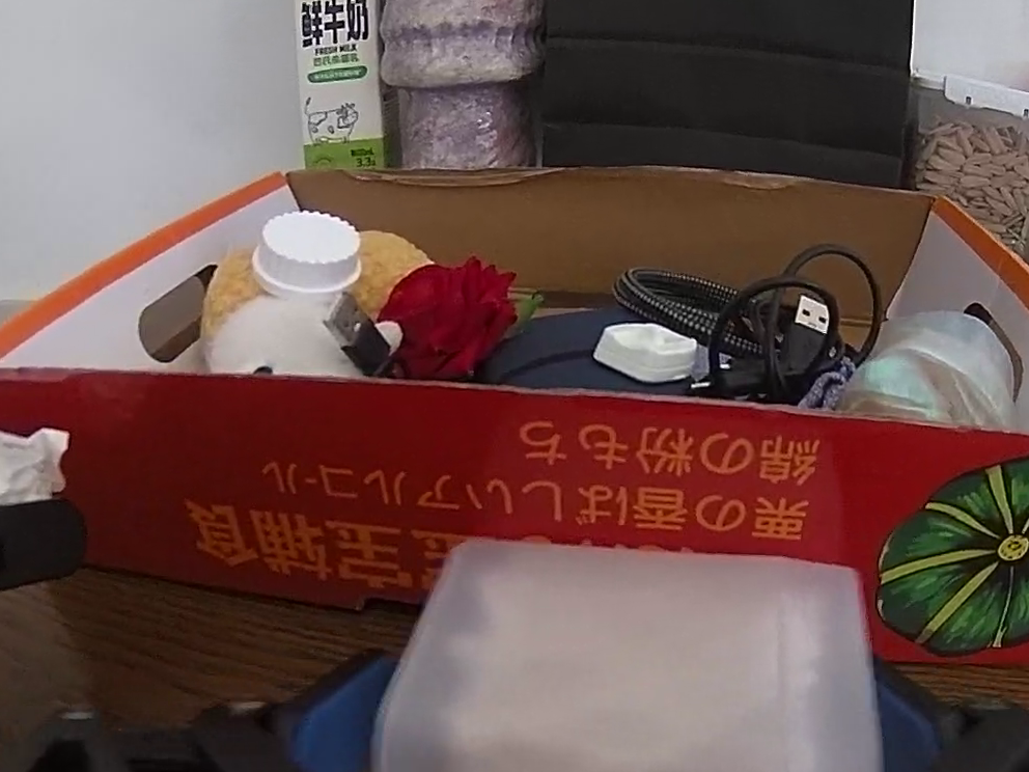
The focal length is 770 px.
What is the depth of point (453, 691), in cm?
11.7
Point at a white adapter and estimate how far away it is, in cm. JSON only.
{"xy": [643, 349], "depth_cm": 21.7}
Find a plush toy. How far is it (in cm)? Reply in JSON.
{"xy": [275, 326], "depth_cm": 23.3}
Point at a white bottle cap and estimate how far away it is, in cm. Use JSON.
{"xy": [306, 253], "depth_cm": 24.5}
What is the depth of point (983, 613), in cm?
16.8
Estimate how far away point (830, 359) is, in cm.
22.7
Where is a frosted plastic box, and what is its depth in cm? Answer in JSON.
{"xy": [638, 715], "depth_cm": 11.4}
